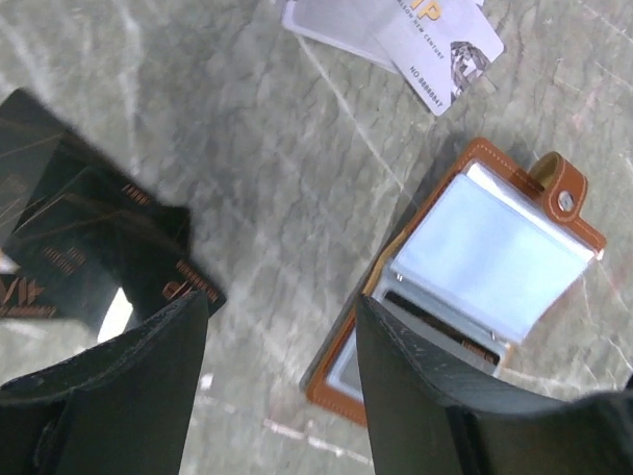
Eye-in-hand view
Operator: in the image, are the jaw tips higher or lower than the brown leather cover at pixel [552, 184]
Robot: lower
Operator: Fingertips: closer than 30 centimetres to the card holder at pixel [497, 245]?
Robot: yep
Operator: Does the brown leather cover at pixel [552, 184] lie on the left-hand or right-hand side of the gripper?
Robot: right
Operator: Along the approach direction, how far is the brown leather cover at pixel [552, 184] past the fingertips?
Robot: 7.8 centimetres
